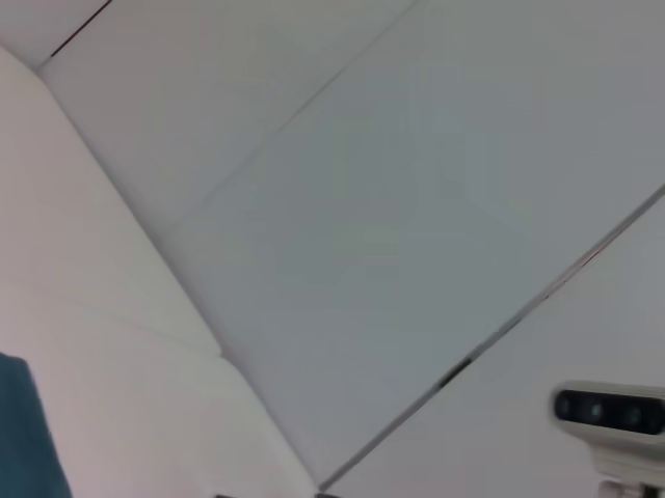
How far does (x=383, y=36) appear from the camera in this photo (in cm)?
78.9

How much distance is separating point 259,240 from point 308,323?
12.7 centimetres

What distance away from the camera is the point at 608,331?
0.591 metres

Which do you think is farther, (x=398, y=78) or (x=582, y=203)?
(x=398, y=78)

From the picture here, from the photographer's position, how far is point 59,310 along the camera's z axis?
462 millimetres

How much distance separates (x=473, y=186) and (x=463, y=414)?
241 mm

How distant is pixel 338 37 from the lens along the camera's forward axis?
814 mm

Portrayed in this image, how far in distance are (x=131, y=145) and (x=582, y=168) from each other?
1.926 ft

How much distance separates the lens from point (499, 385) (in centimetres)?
61.4

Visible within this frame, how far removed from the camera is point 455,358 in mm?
638

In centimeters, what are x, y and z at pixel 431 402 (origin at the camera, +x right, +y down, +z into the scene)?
(10.6, 14.9, 63.4)

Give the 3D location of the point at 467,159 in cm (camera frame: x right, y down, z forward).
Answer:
(15.5, -10.4, 69.8)

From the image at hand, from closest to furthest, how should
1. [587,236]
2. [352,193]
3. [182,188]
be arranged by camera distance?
1. [587,236]
2. [352,193]
3. [182,188]

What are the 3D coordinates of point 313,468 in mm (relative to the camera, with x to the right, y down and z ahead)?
(-13, 223, 659)

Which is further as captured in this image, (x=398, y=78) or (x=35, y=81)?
(x=35, y=81)

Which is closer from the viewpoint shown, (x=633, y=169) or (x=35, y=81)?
(x=633, y=169)

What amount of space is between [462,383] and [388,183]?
240 mm

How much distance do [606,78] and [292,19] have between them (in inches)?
15.95

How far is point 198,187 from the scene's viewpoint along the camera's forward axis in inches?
32.54

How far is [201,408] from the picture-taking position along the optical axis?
0.548 meters

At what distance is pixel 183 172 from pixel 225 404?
1.170ft

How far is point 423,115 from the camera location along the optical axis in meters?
0.735

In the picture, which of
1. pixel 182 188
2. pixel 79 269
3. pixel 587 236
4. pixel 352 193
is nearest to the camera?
pixel 79 269
